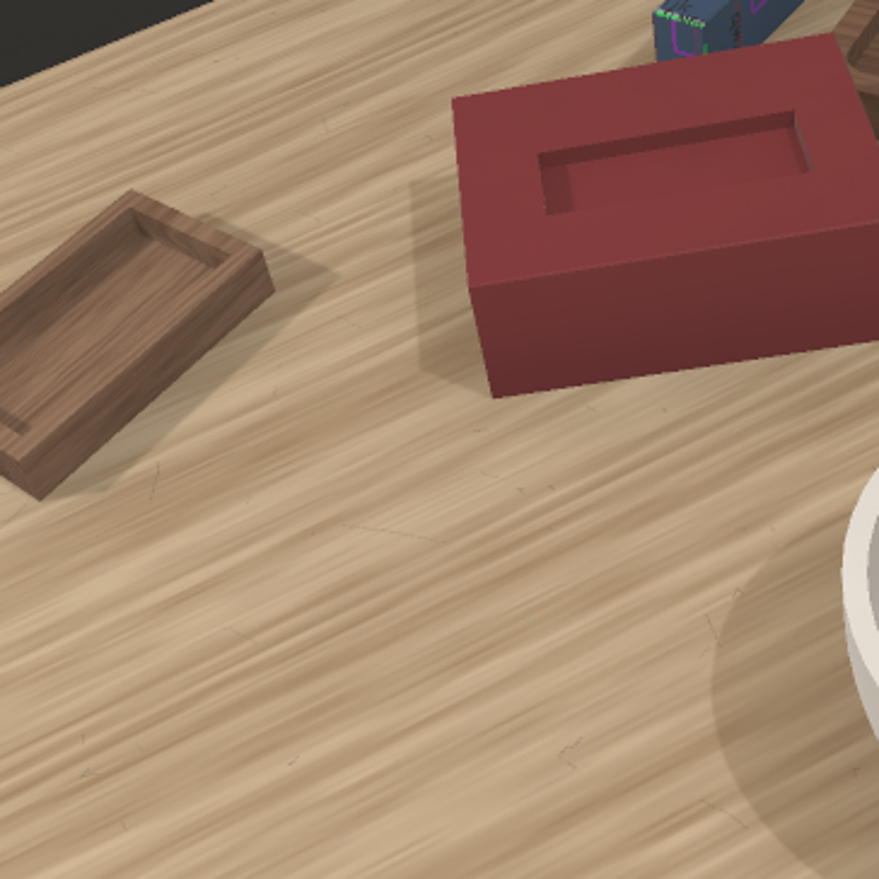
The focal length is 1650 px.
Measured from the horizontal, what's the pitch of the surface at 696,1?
Approx. 0 deg.
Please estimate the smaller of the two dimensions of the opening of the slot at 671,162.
Approx. 2.5 cm.
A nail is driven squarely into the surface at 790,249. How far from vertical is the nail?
Approx. 89 deg.
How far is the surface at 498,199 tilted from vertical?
Approx. 90 deg.
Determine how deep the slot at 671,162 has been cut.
Approx. 0.5 cm.
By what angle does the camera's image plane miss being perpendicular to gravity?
Approx. 43 deg.
